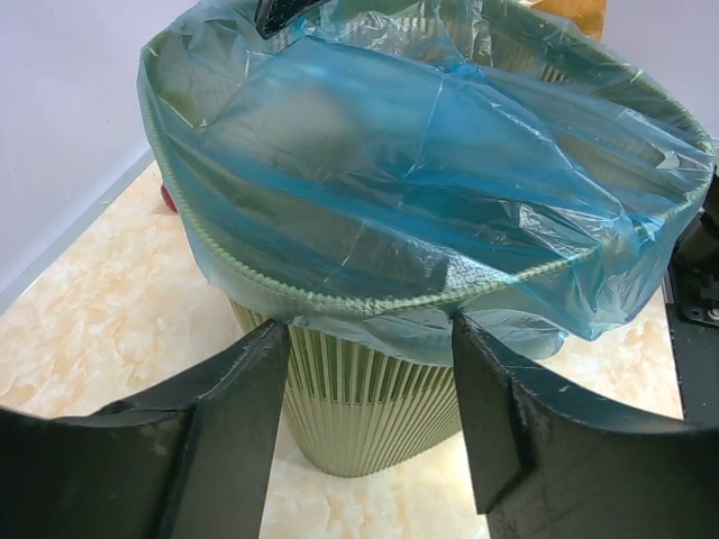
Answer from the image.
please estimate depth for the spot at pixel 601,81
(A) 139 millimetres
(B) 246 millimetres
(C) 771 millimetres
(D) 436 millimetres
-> B
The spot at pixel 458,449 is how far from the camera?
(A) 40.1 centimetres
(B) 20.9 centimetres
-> A
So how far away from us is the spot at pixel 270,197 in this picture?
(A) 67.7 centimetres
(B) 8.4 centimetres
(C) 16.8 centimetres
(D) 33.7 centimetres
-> C
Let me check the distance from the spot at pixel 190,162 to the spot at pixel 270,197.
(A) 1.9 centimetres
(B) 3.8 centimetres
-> B
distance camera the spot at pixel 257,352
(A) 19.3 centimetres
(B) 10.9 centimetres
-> B
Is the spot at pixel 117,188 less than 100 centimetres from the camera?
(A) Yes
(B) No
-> A
